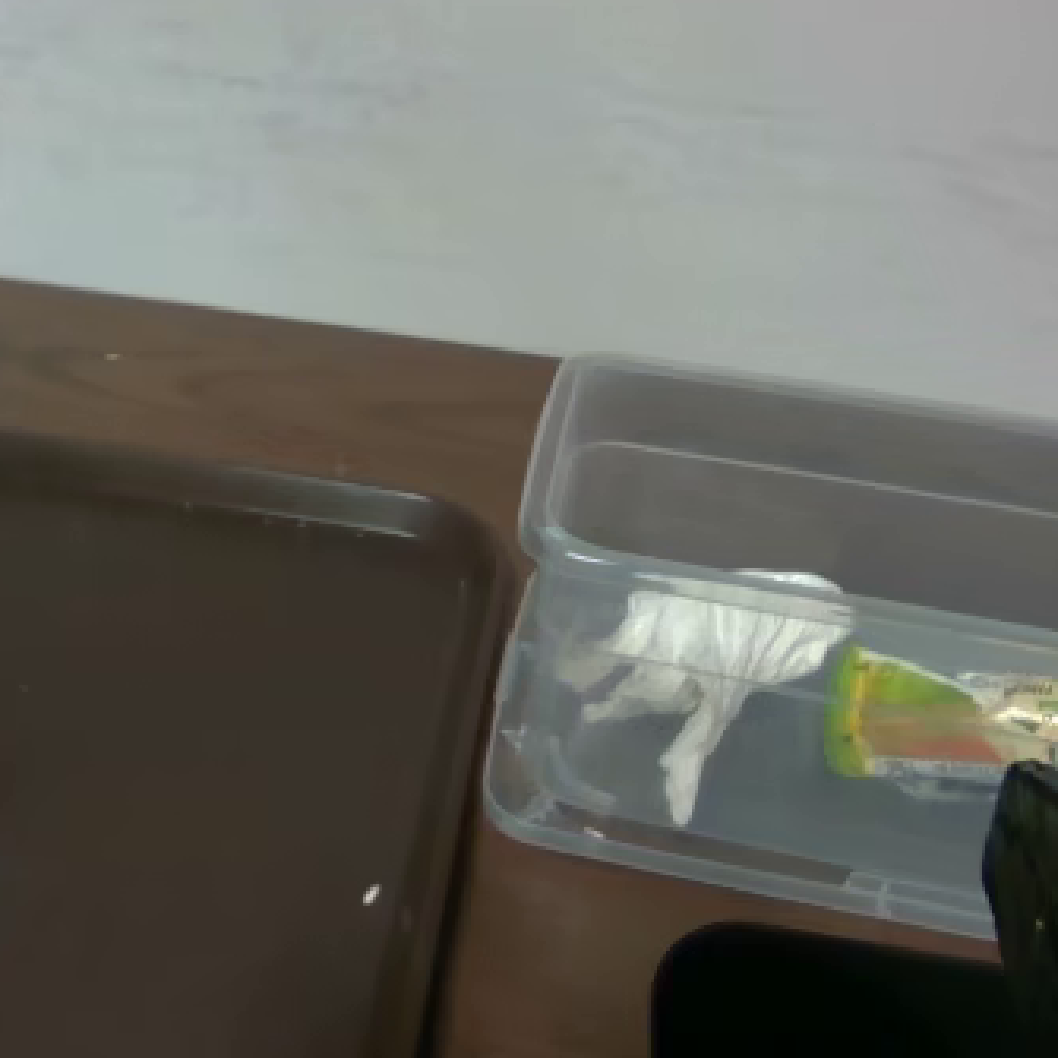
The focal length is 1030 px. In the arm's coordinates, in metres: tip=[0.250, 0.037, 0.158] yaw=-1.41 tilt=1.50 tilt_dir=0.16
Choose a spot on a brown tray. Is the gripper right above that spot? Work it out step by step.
Brown tray: pixel (165, 645)
Where the gripper would land: below the picture
Offset right in the picture ≈ -0.099 m
Offset up in the picture ≈ 0.226 m
Picture right, in the arm's axes = (cos(yaw), sin(yaw)) = (cos(-1.41), sin(-1.41)) = (0.160, -0.987)
Picture up, in the arm's axes = (-sin(yaw), cos(yaw)) = (0.987, 0.160)
Move = offset right × picture right + offset up × picture up = -0.099 × (0.160, -0.987) + 0.226 × (0.987, 0.160) = (0.207, 0.134) m
Goal = tip + move = (0.250, 0.037) + (0.207, 0.134) = (0.457, 0.171) m
Length of the move = √(0.207² + 0.134²) = 0.247 m
Lined up (within 0.02 m)? 0.247 ≥ 0.02, so no
